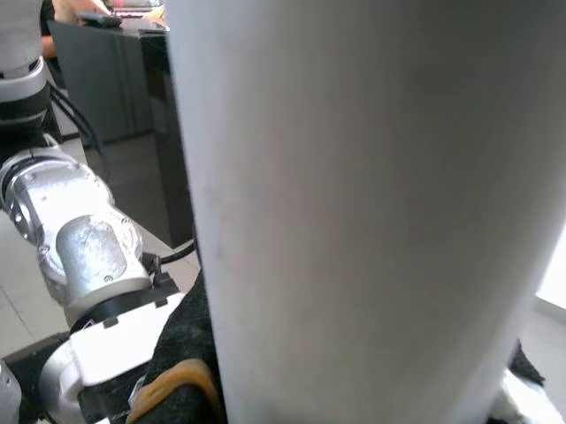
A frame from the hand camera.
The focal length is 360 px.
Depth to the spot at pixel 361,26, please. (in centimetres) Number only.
3.9

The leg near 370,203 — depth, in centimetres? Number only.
4.5

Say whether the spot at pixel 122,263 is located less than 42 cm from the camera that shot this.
Yes.

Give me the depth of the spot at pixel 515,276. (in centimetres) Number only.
5.1

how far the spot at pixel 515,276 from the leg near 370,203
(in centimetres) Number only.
2.5

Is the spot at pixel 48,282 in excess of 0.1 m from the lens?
Yes.

